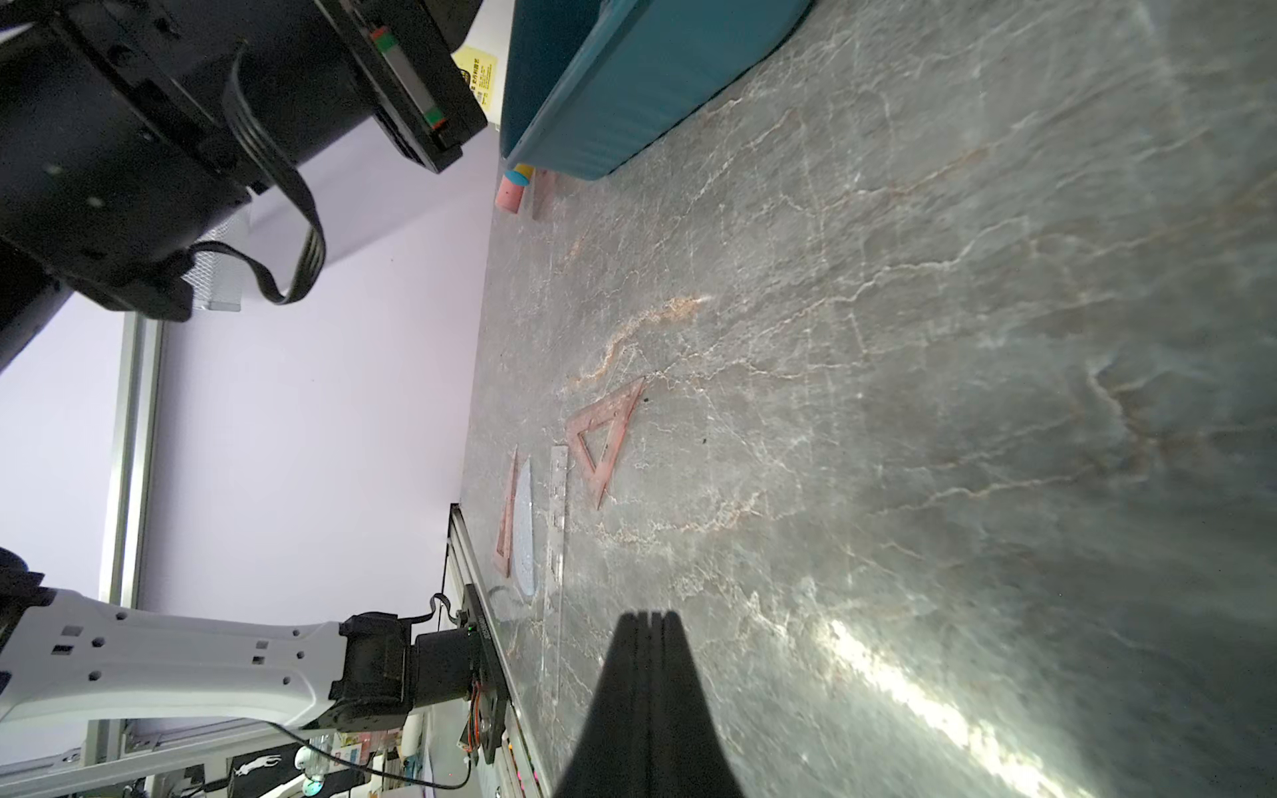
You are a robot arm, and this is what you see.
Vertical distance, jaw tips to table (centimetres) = 7
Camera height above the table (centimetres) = 12
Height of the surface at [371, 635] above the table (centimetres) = 11
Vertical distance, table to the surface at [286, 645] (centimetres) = 17
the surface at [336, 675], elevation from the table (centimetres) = 13
